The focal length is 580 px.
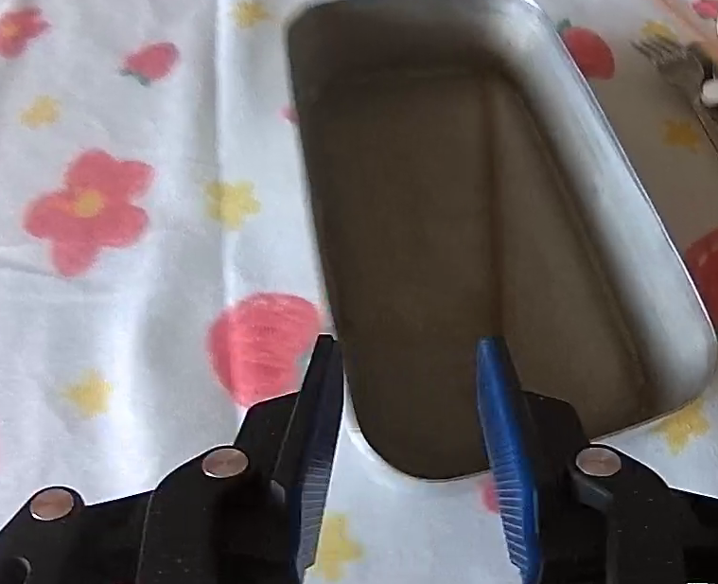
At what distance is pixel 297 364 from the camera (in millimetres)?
224

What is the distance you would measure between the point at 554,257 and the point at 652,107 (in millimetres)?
123

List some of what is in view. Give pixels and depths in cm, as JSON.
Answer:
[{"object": "tablecloth", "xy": [36, 151], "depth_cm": 27.4}, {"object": "empty metal tray", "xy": [641, 218], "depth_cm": 19.5}]

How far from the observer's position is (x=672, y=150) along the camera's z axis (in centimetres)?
26.8

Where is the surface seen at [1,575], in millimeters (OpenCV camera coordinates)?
(-48, 39, 60)

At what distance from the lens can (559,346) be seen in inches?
8.84

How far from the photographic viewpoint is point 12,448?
206 mm

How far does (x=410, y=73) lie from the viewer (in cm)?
28.6

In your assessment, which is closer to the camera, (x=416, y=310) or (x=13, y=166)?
(x=416, y=310)

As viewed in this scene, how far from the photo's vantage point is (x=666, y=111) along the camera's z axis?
28.1cm

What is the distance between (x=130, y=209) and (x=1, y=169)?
0.09 m

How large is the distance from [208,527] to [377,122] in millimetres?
234

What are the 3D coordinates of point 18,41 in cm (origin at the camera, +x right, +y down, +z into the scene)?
(-23.5, -15.7, 31.8)

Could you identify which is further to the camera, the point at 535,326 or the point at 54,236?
the point at 54,236

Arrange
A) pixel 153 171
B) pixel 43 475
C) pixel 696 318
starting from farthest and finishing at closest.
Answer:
pixel 153 171 > pixel 43 475 > pixel 696 318

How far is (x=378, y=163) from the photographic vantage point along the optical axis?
0.26 metres

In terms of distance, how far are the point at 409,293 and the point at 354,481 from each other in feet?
0.26

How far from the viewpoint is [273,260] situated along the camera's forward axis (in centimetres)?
24.4
